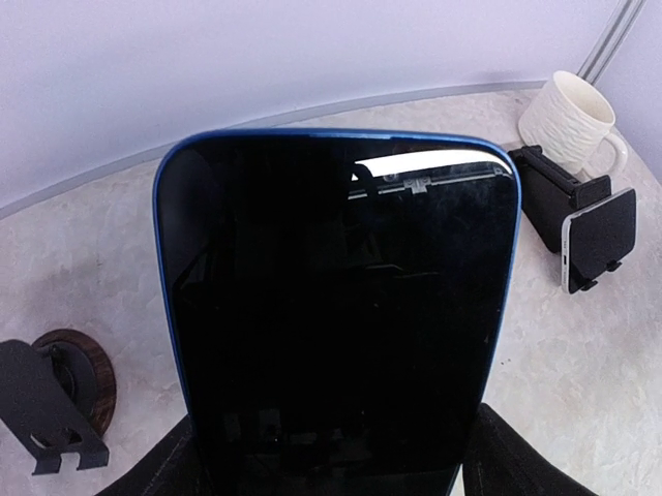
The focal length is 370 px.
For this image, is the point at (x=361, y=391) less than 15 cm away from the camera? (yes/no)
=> Yes
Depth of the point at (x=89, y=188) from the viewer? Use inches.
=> 11.4 in
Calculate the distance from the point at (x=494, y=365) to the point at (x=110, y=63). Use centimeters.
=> 39.7 cm
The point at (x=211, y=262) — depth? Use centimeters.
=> 6.6 cm
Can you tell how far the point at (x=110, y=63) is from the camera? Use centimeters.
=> 24.1 cm
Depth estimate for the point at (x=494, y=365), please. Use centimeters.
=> 25.2 cm
